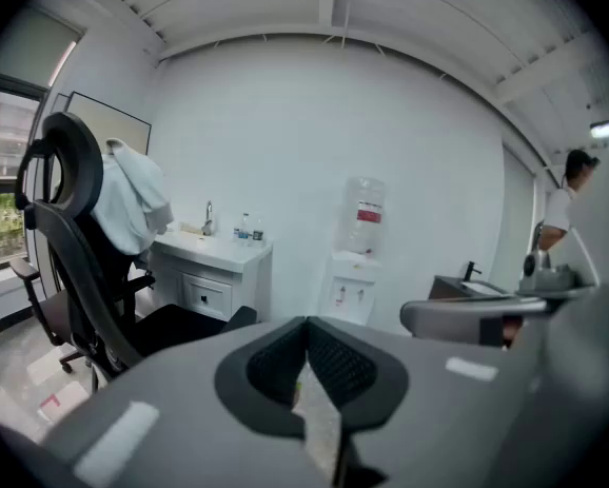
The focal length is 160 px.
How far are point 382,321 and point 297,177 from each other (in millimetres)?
1327

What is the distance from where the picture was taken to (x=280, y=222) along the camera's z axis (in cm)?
105.2

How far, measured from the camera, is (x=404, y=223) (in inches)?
41.20

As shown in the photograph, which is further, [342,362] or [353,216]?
[353,216]

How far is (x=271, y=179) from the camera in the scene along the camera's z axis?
996 millimetres

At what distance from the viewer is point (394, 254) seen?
1.093 m

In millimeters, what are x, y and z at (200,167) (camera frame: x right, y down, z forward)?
(-766, -566, 973)

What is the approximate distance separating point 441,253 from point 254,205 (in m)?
1.518

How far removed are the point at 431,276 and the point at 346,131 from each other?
1.319m

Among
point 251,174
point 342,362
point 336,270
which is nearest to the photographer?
point 342,362

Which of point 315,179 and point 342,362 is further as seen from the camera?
point 315,179

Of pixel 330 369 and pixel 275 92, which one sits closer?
pixel 330 369

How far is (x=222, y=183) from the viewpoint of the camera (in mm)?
997

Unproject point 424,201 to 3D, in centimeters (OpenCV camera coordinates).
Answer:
(89.6, -30.9, 101.0)

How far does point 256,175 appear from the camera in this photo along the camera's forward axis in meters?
0.990

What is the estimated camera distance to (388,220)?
3.421 ft

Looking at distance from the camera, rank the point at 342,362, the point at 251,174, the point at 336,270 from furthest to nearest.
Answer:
1. the point at 251,174
2. the point at 336,270
3. the point at 342,362

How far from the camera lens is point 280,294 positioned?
3.782 feet

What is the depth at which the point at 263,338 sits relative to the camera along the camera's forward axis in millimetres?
75

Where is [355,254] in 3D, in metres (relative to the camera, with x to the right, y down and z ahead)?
(0.304, 0.064, 0.922)

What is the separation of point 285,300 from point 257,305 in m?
0.223

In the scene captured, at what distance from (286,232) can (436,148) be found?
1.352 metres

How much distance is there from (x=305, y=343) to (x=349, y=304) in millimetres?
914
